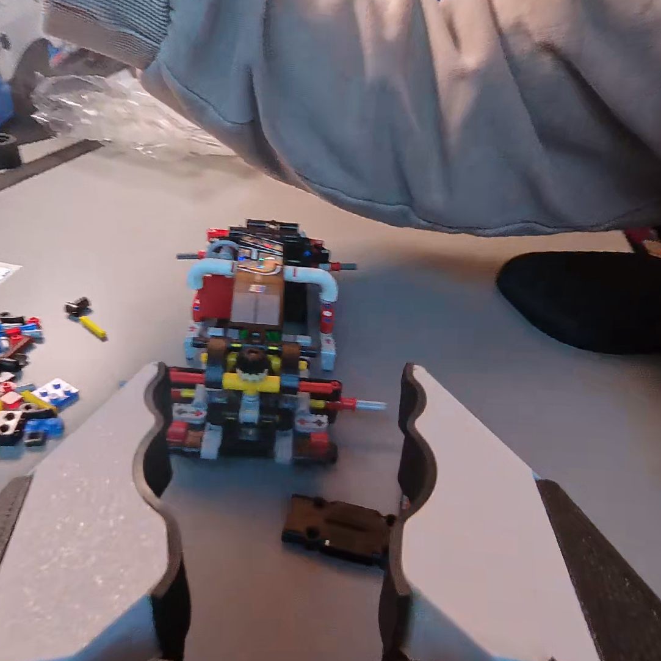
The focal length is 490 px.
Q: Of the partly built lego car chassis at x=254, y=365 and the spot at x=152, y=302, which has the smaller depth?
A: partly built lego car chassis at x=254, y=365
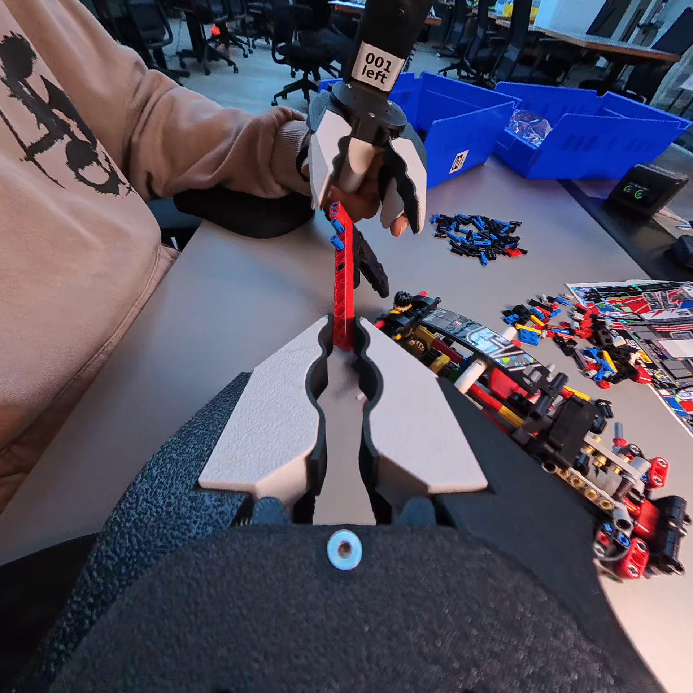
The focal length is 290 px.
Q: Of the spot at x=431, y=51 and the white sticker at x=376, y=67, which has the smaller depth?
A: white sticker at x=376, y=67
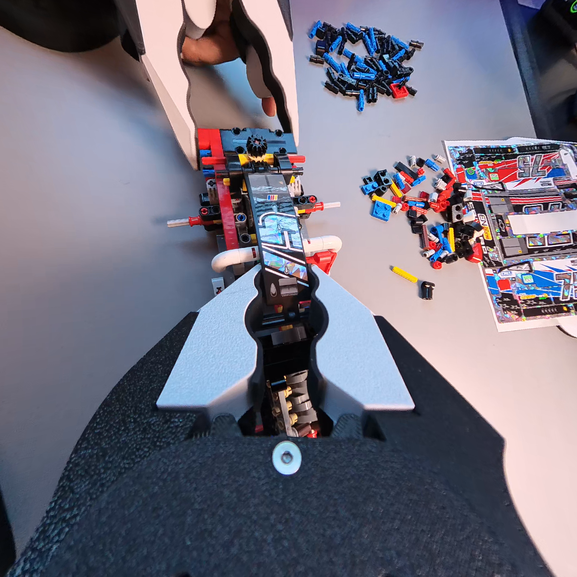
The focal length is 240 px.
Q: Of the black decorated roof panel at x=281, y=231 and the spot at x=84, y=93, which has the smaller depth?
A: black decorated roof panel at x=281, y=231
